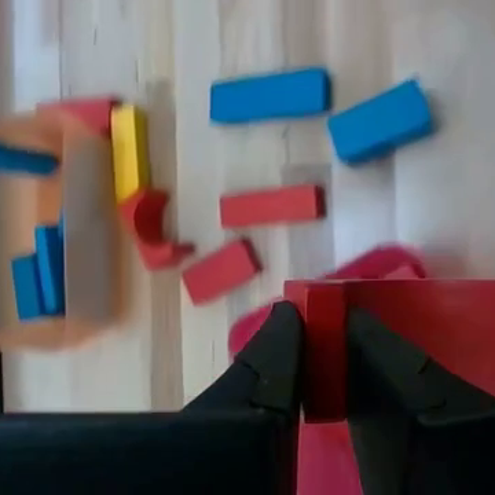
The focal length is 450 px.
How big is the red block at (x=293, y=204) along its longest side? Roughly is fine.

From one end to the other, the red block at (x=293, y=204) is roughly 8cm.

How much is the width of the blue block at (x=285, y=95)? Roughly is fine.

In reality, the blue block at (x=285, y=95) is 3cm wide.

Figure out whether the red block at (x=293, y=204) or the yellow block at (x=128, y=117) is nearer the camera.

Measured from the camera, the closer of the yellow block at (x=128, y=117) and the red block at (x=293, y=204) is the red block.

